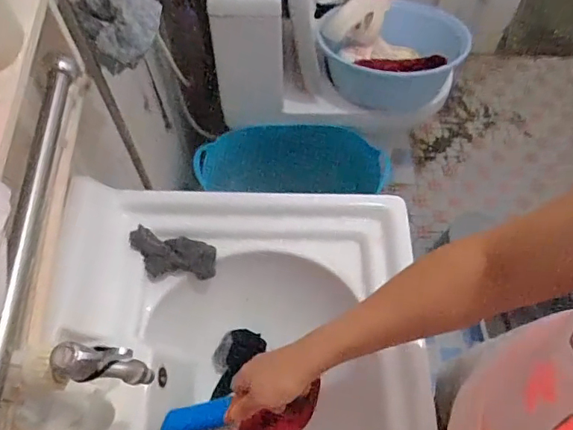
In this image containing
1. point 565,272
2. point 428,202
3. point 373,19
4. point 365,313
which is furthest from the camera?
point 428,202

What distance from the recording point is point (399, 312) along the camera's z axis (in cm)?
42.7

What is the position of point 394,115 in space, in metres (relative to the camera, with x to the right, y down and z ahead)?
(0.309, -0.278, 1.346)

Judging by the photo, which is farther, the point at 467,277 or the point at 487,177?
the point at 487,177

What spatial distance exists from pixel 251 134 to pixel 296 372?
1.009 m

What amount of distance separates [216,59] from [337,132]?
15.97 inches

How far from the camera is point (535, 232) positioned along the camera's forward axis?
1.231 ft

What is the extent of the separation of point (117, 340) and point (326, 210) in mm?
335

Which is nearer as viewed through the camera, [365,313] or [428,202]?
[365,313]

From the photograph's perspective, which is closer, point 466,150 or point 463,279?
point 463,279

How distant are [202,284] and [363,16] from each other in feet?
3.189

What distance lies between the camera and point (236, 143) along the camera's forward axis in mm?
1396

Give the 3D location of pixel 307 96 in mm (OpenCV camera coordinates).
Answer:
(62, -314, 1301)

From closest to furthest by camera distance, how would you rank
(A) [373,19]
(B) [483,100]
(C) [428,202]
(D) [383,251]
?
(D) [383,251]
(A) [373,19]
(C) [428,202]
(B) [483,100]

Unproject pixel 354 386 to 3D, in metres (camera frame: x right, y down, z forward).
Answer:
(0.102, 0.256, 0.673)

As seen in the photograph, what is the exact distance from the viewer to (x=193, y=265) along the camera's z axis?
65.0 cm

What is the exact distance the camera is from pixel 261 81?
4.127ft

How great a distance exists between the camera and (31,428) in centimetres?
43.4

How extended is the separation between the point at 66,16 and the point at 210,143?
810 mm

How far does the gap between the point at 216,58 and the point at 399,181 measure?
2.578 feet

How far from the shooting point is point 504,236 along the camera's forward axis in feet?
1.269

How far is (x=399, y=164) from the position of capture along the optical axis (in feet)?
5.587

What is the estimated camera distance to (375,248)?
680 millimetres
